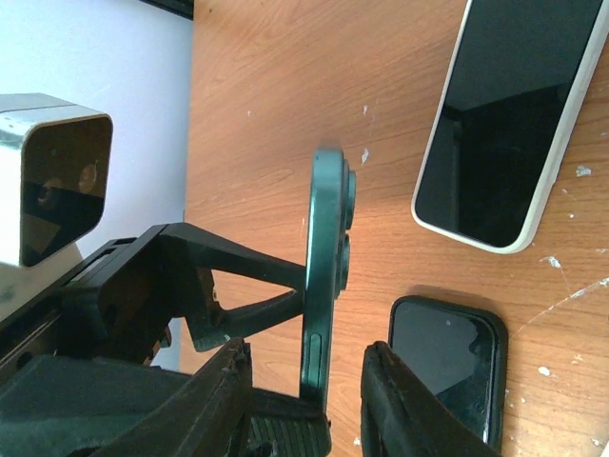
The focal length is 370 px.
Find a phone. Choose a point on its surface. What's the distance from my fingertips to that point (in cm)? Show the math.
Where the fingertips would meet: pixel (309, 353), depth ≈ 9.6 cm
Phone: pixel (525, 56), depth ≈ 19.1 cm
Forward = object depth - fingertip depth = 19.1 - 9.6 = 9.5 cm
Right of the fingertips ≈ 11.4 cm
Down from the fingertips ≈ -12.1 cm
Straight-line distance = √(forward² + right² + down²) = √(9.5² + 11.4² + (-12.1)²) = 19.1 cm
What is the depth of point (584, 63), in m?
0.170
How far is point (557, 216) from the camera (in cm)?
18.7
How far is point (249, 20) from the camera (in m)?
0.477
